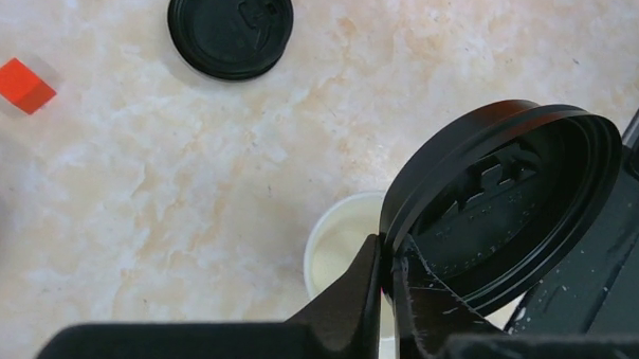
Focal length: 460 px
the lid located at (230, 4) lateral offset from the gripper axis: left: 12.8 cm
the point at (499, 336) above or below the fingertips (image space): below
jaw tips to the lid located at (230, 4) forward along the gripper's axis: 26.6 cm
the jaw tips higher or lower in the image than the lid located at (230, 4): lower
